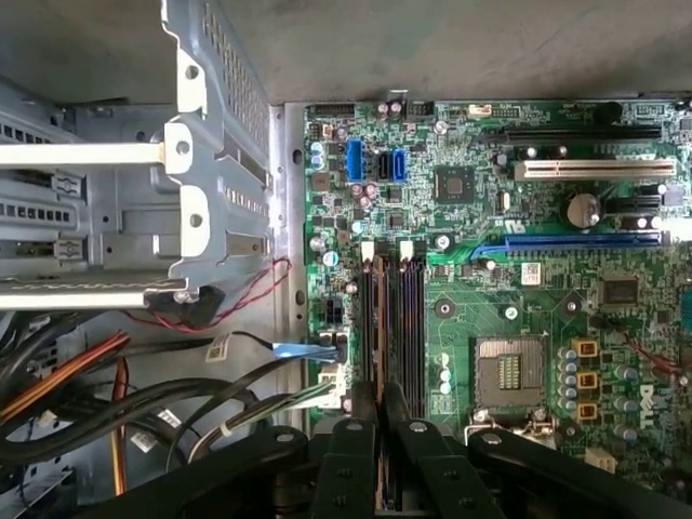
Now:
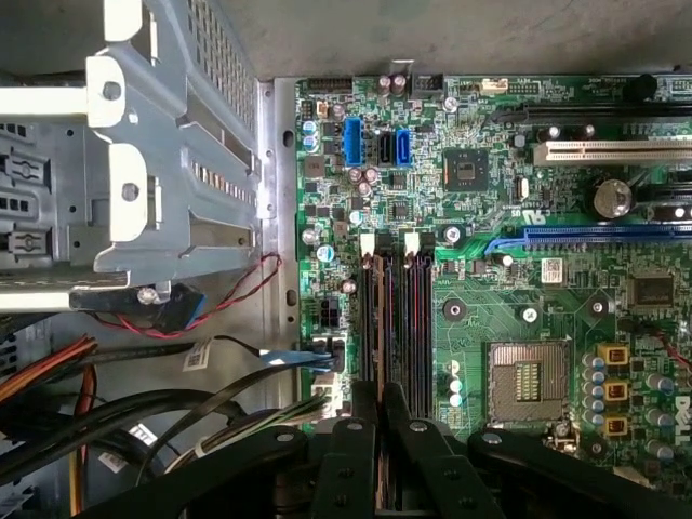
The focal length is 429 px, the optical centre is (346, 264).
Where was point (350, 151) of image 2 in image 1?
[352, 169]
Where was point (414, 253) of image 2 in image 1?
[408, 259]
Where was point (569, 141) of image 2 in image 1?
[545, 160]
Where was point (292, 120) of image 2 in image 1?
[301, 140]
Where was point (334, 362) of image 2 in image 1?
[338, 354]
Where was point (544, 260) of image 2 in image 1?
[524, 264]
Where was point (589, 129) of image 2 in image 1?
[563, 149]
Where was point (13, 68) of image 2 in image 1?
[58, 97]
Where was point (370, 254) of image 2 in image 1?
[369, 259]
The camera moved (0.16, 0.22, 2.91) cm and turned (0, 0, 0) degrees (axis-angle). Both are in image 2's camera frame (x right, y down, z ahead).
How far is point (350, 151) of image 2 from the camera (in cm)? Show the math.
In image 1: (352, 169)
Lens distortion: small
Without the rotation = (352, 169) rotated by (0, 0, 0) degrees = (352, 169)
Shift in y = 169 − 151 = 18 px
Pixels from centre = 169 − 264 = -95 px
Depth = (focal length × move down − pixels from centre × move ahead) ÷ shift = (429 × 0.22 − (-95) × 2.91) ÷ 18 = (94.38 − (-276.45)) ÷ 18 = 370.83 ÷ 18 = 20.6 cm
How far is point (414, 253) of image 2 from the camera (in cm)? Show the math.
In image 1: (408, 259)
Lens distortion: small
Without the rotation = (408, 259) rotated by (0, 0, 0) degrees = (408, 259)
Shift in x = 408 − 414 = -6 px, too small to triangulate
Depth ≈ 20.4 cm
